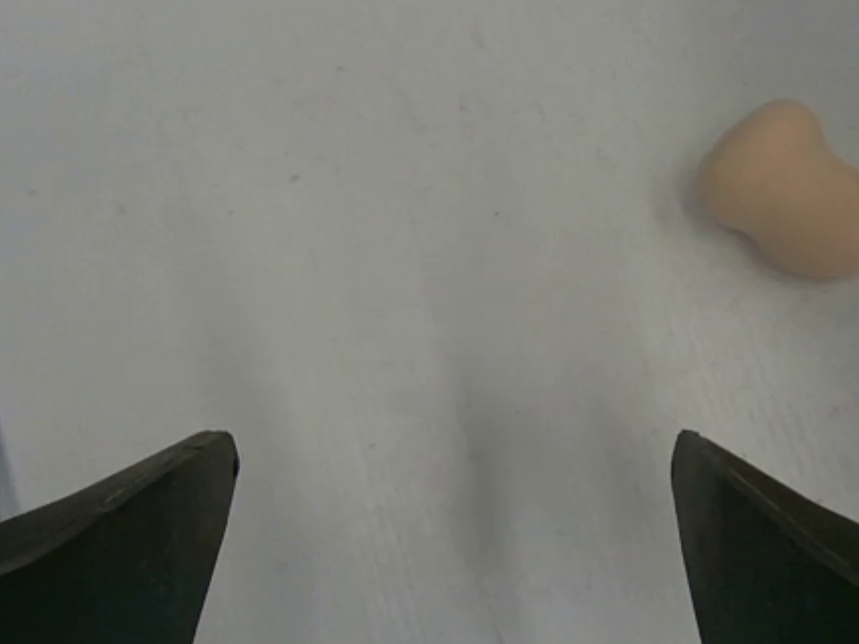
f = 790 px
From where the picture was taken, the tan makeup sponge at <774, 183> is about 21 cm away.
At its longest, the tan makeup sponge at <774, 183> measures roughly 5 cm.
